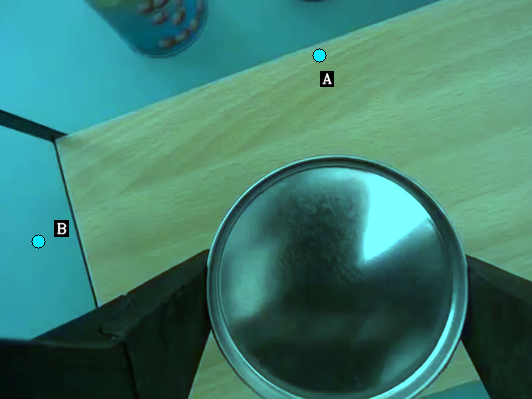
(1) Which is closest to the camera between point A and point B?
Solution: point A
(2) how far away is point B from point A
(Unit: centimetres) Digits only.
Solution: 23.0
